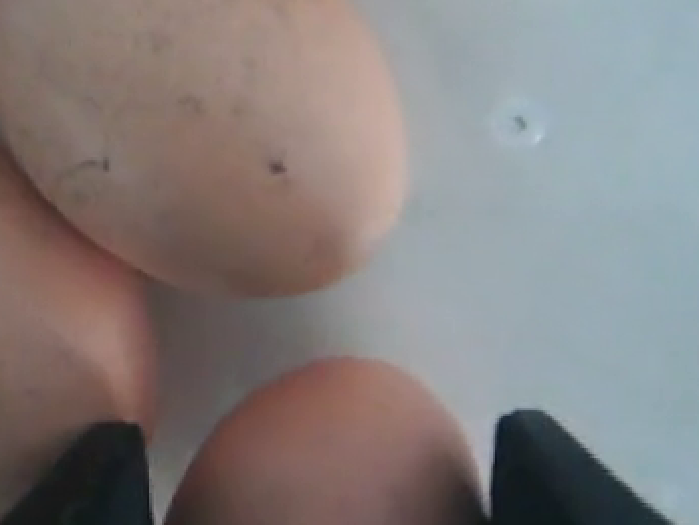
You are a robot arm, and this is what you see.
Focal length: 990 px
Prompt: Which is the far one, pixel x=653, y=445 or pixel x=178, y=507? Reply in plain English.
Response: Probably pixel x=653, y=445.

Prompt: Farther one, pixel x=390, y=140 or pixel x=471, y=97? Reply in plain English.
Response: That's pixel x=471, y=97.

Prompt: Based on this photo, what's the distance between pixel x=471, y=97 and pixel x=390, y=140, in metres? Roughly is fine. Reply in plain English.
Response: I'd say 0.03 m.

